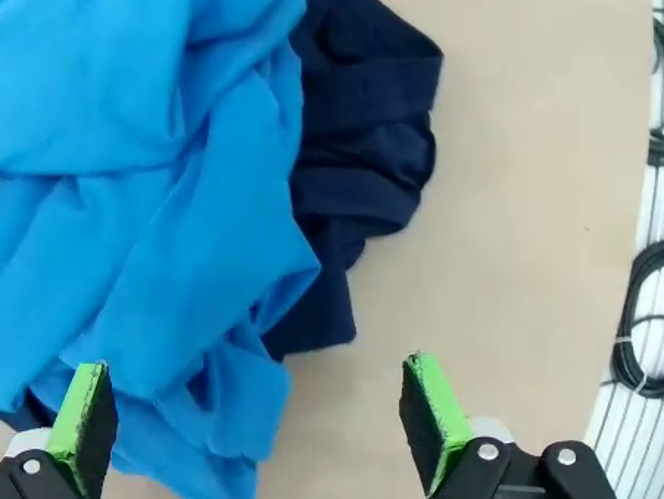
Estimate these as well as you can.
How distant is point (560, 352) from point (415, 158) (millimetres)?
Estimated: 187 mm.
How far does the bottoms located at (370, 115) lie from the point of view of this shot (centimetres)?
The camera is 29.7 cm from the bottoms located at (370, 115).
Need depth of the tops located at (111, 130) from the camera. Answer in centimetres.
Its depth is about 17.9 cm.
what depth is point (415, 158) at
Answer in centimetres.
I'd estimate 31.6 cm.
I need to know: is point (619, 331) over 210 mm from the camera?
yes
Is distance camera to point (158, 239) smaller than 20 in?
yes
